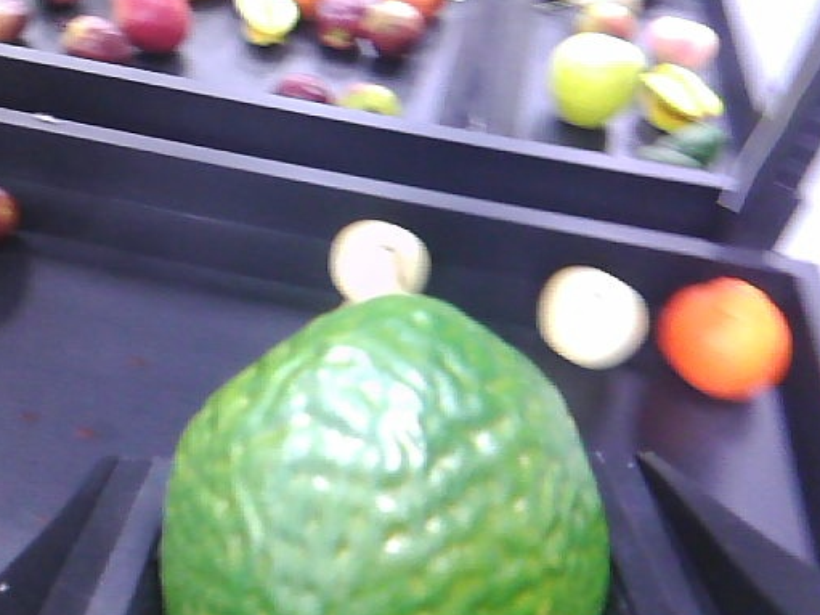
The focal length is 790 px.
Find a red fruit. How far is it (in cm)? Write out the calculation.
Position in the image: (153, 13)
Endpoints: (113, 12), (191, 12)
Apparent span = 191 - 113 = 78 px
True span ≈ 9.7 cm
Distance = focal length * true span / apparent span = 790 * 9.7 / 78 = 98.2 cm
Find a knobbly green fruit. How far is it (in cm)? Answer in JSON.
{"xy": [384, 532], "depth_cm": 8.8}
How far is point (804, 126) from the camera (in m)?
0.677
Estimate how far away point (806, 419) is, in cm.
66.1
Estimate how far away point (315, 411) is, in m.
0.098
